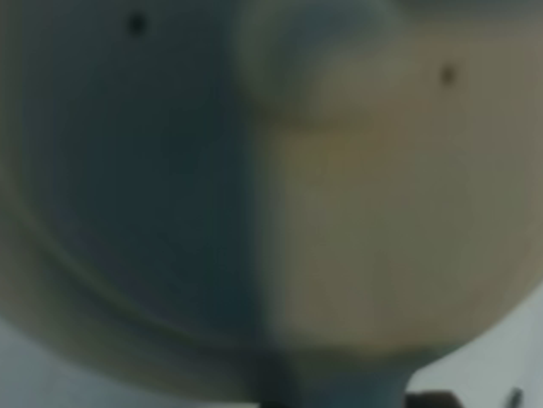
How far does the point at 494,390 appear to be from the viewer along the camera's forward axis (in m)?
0.296

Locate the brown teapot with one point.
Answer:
[270, 164]

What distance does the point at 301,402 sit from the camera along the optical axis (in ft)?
0.365

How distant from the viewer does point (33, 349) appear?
8.11 inches

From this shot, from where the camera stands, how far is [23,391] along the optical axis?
0.683ft
